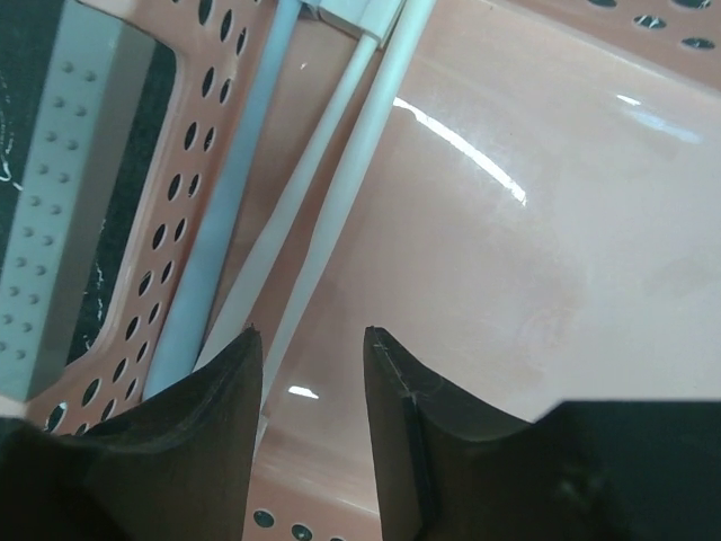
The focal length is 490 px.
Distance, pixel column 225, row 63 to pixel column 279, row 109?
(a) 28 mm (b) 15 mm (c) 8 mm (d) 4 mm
(a)
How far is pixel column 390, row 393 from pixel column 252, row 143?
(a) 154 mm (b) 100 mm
(b)
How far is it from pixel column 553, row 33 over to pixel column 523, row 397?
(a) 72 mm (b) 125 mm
(b)
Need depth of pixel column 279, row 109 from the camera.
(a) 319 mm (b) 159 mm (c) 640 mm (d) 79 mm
(b)
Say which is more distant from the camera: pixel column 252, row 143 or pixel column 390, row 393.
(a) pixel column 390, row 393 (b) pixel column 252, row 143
(b)
